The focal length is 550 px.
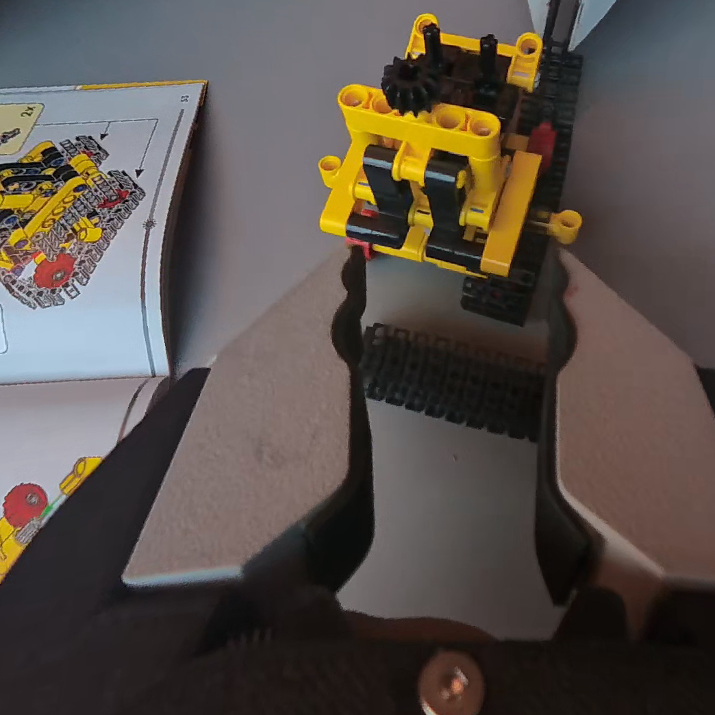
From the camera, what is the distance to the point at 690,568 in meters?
0.060

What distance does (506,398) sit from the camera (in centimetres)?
16.2

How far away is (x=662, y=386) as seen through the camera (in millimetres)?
81

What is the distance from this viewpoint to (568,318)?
9.8 cm

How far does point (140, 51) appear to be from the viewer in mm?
232

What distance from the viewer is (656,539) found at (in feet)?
0.207

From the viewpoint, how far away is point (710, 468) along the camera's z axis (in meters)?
0.069

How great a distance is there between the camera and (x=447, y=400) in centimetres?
16.5

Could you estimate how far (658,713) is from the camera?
0.047 m
